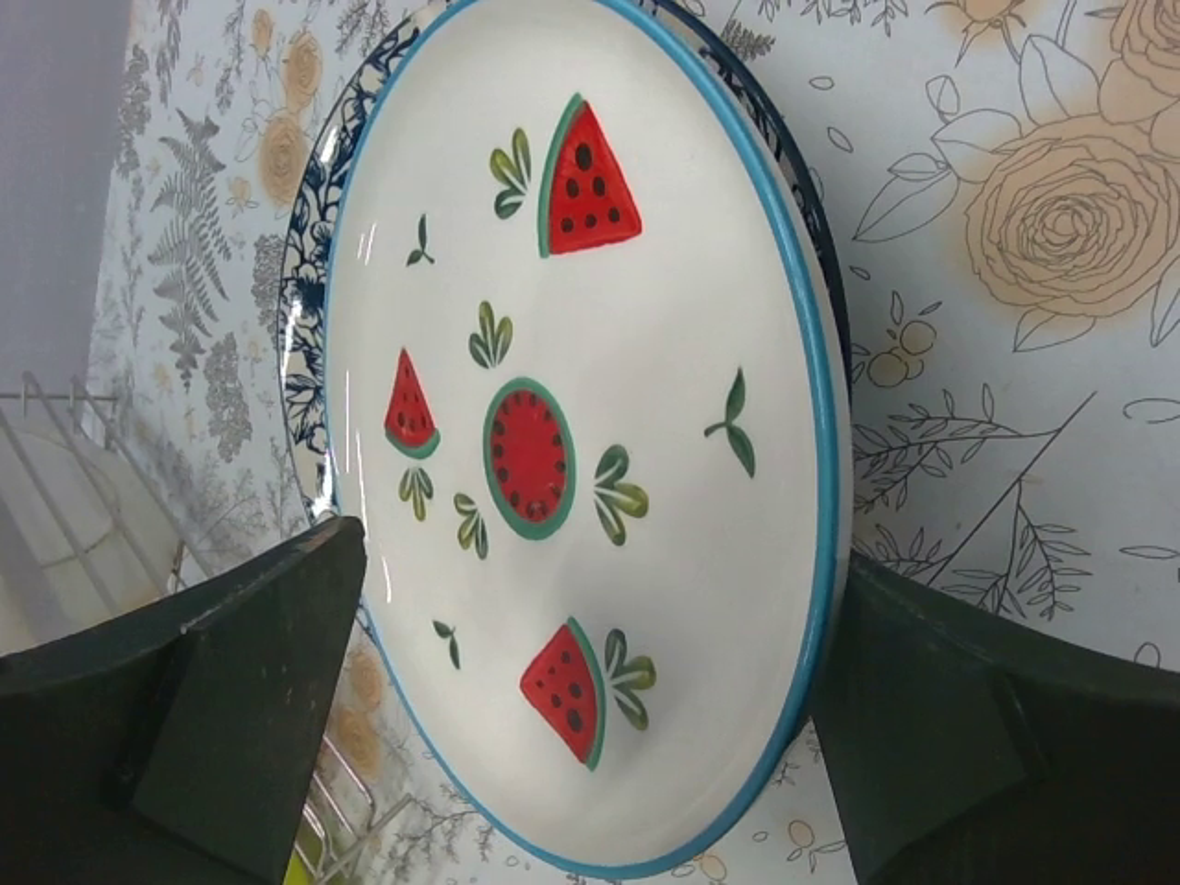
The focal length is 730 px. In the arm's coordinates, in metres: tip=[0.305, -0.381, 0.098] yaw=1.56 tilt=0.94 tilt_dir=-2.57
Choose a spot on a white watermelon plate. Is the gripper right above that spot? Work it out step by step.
White watermelon plate: pixel (572, 367)
Spot straight below the gripper: (623, 518)
Gap right in the image ≈ -0.017 m
Gap up in the image ≈ 0.034 m
Image right, in the arm's axes = (cos(yaw), sin(yaw)) = (cos(1.56), sin(1.56)) = (0.011, 1.000)
Image up, in the arm's axes = (-sin(yaw), cos(yaw)) = (-1.000, 0.011)
Move = gap right * image right + gap up * image up = -0.017 * (0.011, 1.000) + 0.034 * (-1.000, 0.011) = (-0.034, -0.017) m
Target = tip + move = (0.305, -0.381) + (-0.034, -0.017) = (0.271, -0.398) m
Distance to move = sqrt((-0.034)^2 + (-0.017)^2) = 0.038 m
Lined up (within 0.02 m)? 0.038 >= 0.02, so no
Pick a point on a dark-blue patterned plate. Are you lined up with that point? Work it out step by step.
Dark-blue patterned plate: pixel (312, 314)
Spot straight below the gripper: (623, 518)
Gap right in the image ≈ -0.145 m
Gap up in the image ≈ 0.050 m
Image right, in the arm's axes = (cos(yaw), sin(yaw)) = (cos(1.56), sin(1.56)) = (0.011, 1.000)
Image up, in the arm's axes = (-sin(yaw), cos(yaw)) = (-1.000, 0.011)
Move = gap right * image right + gap up * image up = -0.145 * (0.011, 1.000) + 0.050 * (-1.000, 0.011) = (-0.052, -0.144) m
Target = tip + move = (0.305, -0.381) + (-0.052, -0.144) = (0.253, -0.525) m
Distance to move = sqrt((-0.052)^2 + (-0.144)^2) = 0.153 m
Lined up (within 0.02 m)? 0.153 >= 0.02, so no
